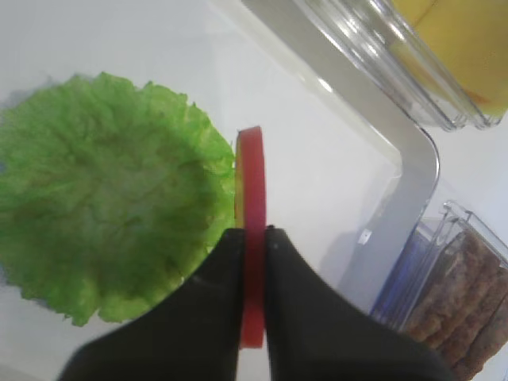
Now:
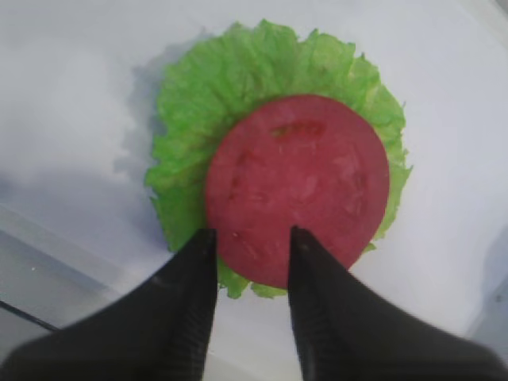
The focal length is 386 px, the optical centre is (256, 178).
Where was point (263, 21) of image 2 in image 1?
[103, 73]
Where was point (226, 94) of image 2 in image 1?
[67, 135]
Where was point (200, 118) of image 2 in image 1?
[41, 156]
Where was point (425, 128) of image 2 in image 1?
hidden
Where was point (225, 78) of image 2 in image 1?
[65, 120]
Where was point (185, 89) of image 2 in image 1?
[24, 130]
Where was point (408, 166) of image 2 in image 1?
hidden
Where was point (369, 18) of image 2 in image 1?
[204, 73]
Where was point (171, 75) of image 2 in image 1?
[9, 117]
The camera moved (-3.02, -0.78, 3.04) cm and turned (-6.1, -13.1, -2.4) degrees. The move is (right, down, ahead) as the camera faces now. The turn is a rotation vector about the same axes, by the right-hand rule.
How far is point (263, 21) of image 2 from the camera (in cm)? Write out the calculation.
In image 1: (103, 73)
Lens distortion: small
Corrected for the turn = (103, 73) rotated by (6.1, 13.1, 2.4) degrees = (200, 31)
Parallax in x = 200 − 263 = -63 px
Pixels from centre = 200 − 256 = -56 px
Depth = (focal length × move right − pixels from centre × move ahead) / parallax = (386 × (-3.02) − (-56) × 3.04) / (-63) = (-1165.72 − (-170.24)) / (-63) = -995.48 / (-63) = 15.8 cm
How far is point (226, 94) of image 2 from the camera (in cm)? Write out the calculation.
In image 1: (67, 135)
Lens distortion: small
Corrected for the turn = (67, 135) rotated by (6.1, 13.1, 2.4) degrees = (167, 92)
Parallax in x = 167 − 226 = -59 px
Pixels from centre = 167 − 256 = -89 px
Depth = (focal length × move right − pixels from centre × move ahead) / parallax = (386 × (-3.02) − (-89) × 3.04) / (-59) = (-1165.72 − (-270.56)) / (-59) = -895.16 / (-59) = 15.2 cm
